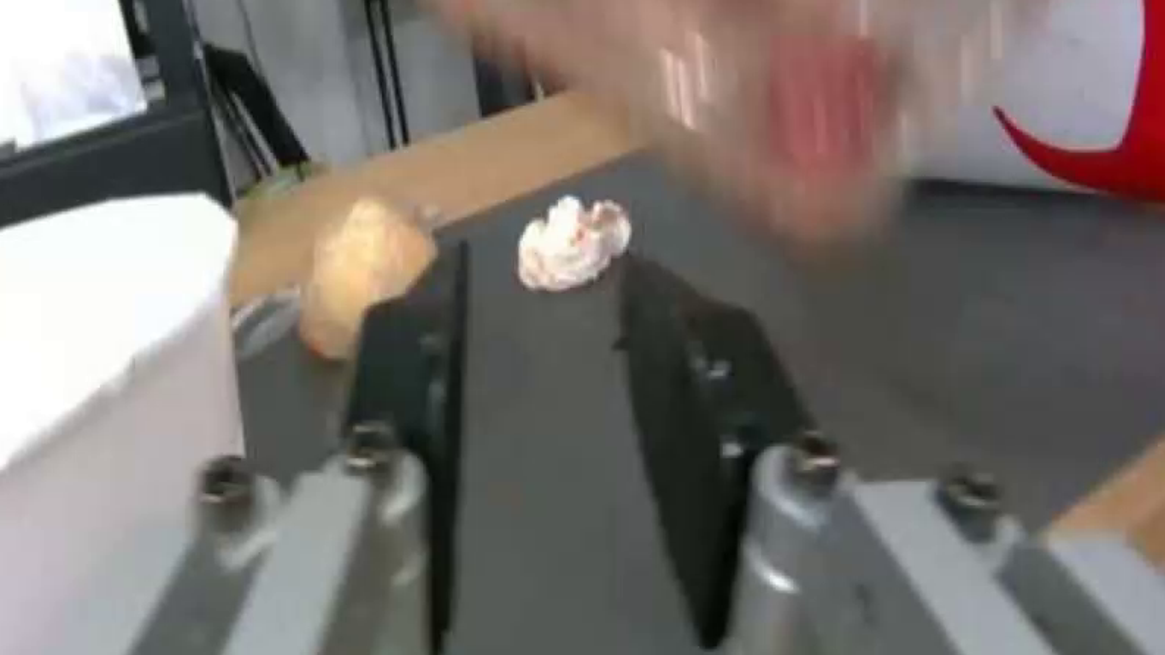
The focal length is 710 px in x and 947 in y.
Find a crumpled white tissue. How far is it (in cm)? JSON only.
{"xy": [575, 240], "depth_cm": 40.1}
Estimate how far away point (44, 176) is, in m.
0.552
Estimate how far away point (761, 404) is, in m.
0.093
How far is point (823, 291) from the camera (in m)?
0.348
